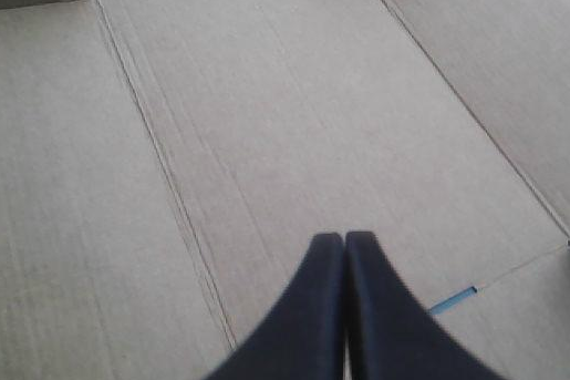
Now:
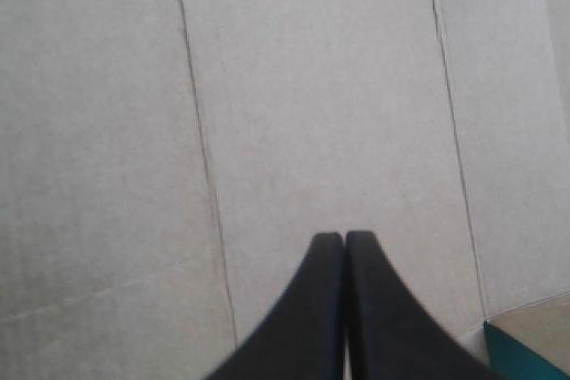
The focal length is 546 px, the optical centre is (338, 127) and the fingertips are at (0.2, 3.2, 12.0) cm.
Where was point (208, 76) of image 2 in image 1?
[160, 122]
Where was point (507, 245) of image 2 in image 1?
[561, 152]
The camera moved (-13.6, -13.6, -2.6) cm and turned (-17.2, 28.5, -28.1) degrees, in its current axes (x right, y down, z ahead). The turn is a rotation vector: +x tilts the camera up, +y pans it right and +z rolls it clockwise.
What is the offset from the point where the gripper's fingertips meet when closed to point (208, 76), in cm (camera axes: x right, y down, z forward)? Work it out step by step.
Match in image 1: (160, 122)
Lens distortion: small
Corrected for the turn = (160, 122) rotated by (17.2, -28.5, 28.1) degrees = (-174, -296)
Shift in x = -174 - 208 = -382 px
Pixels from centre = -174 - 338 = -512 px
Depth = (focal length * move right - pixels from centre * move ahead) / shift = (546 * (-13.6) - (-512) * (-2.6)) / (-382) = (-7425.6 - 1331.2) / (-382) = -8756.8 / (-382) = 22.9 cm
Right of the camera = (x - centre x) * depth / focal length = (208 - 338) * 22.9 / 546 = -5.5 cm
Down from the camera = (y - centre y) * depth / focal length = (76 - 127) * 22.9 / 546 = -2.1 cm
Offset = (right, down, depth) - fingertips = (-5.5, -2.1, 22.9) - (0.2, 3.2, 12.0) = (-5.7, -5.3, 10.9) cm
Is that point where the fingertips would close? no
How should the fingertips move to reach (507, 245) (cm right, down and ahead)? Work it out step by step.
Match in image 1: (561, 152)
Lens distortion: small
Corrected for the turn = (561, 152) rotated by (17.2, -28.5, 28.1) degrees = (291, 25)
Shift in y = 25 - 245 = -220 px
Pixels from centre = 25 - 127 = -102 px
Depth = (focal length * move down - pixels from centre * move ahead) / shift = (546 * (-13.6) - (-102) * (-2.6)) / (-220) = (-7425.6 - 265.2) / (-220) = -7690.8 / (-220) = 35.0 cm
Right of the camera = (x - centre x) * depth / focal length = (507 - 338) * 35.0 / 546 = 10.8 cm
Down from the camera = (y - centre y) * depth / focal length = (245 - 127) * 35.0 / 546 = 7.6 cm
Offset = (right, down, depth) - fingertips = (10.8, 7.6, 35.0) - (0.2, 3.2, 12.0) = (10.6, 4.4, 23.0) cm
Is that point where the fingertips would close? no
